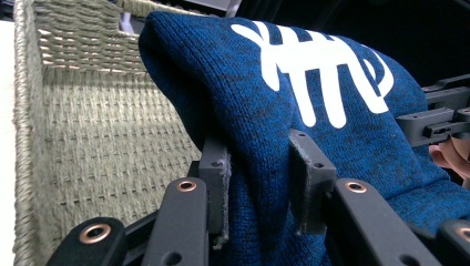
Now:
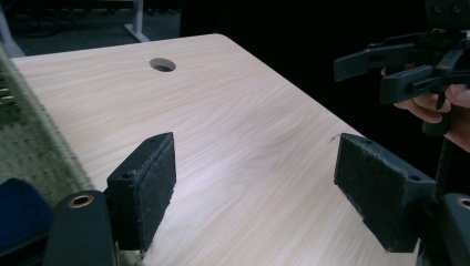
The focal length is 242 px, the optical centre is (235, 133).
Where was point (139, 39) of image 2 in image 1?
hidden
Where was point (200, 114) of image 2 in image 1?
hidden
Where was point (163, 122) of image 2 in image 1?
hidden
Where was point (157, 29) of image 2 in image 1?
hidden
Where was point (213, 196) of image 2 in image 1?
hidden
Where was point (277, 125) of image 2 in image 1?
hidden
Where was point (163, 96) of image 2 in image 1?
hidden
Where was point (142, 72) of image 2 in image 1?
hidden
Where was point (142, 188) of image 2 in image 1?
on the gripper
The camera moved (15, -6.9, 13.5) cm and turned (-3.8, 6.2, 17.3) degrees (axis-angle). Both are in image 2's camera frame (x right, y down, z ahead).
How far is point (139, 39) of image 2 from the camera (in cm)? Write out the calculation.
In image 1: hidden, so can't triangulate
Estimated depth ≈ 177.6 cm
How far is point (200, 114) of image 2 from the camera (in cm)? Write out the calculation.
In image 1: hidden, so can't triangulate
Estimated depth ≈ 39.9 cm
